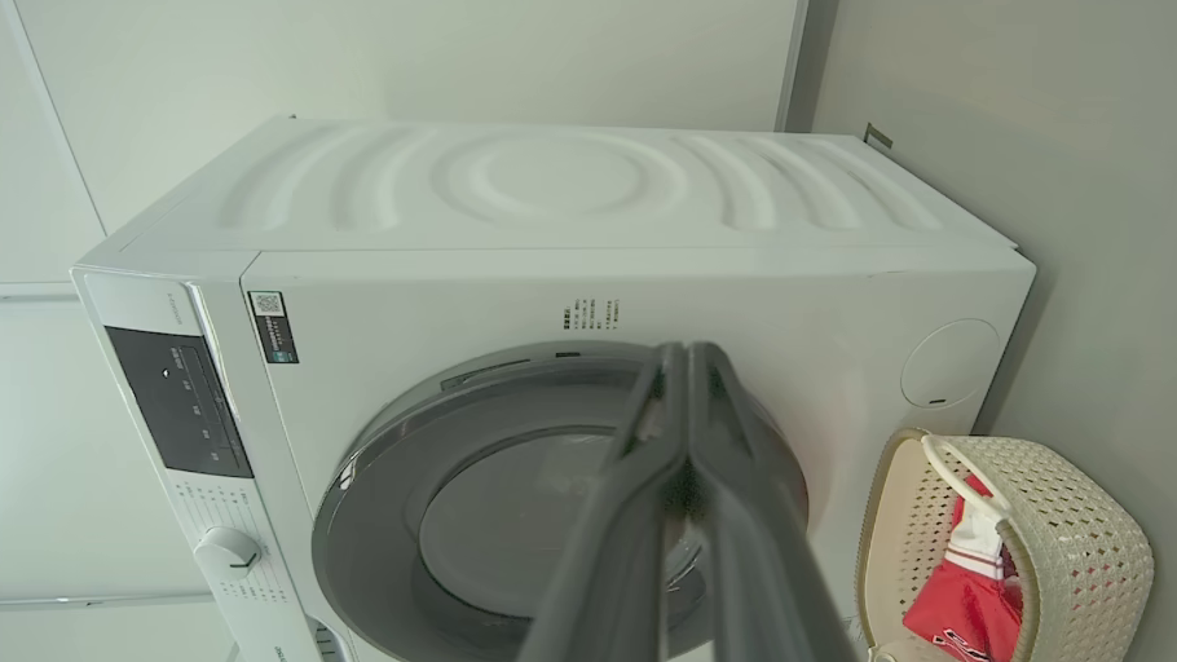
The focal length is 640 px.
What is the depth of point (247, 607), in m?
0.69
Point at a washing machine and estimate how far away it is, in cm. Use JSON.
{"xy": [386, 303], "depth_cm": 50.2}
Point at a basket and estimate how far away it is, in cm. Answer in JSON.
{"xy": [1075, 539], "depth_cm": 44.4}
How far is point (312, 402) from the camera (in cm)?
54.4
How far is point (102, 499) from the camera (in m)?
1.26
